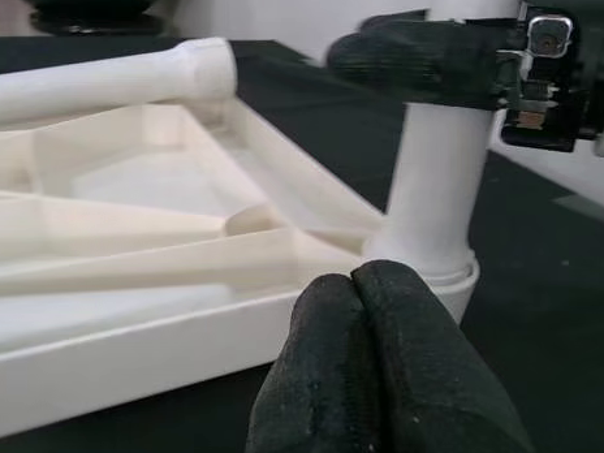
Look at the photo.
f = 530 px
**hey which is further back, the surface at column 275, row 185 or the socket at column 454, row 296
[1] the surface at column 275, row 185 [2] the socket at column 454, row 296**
1

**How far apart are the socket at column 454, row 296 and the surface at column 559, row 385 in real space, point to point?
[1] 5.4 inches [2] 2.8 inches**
2

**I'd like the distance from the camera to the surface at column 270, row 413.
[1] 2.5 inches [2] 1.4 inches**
1

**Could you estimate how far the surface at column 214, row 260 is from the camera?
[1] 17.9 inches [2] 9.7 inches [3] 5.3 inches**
2

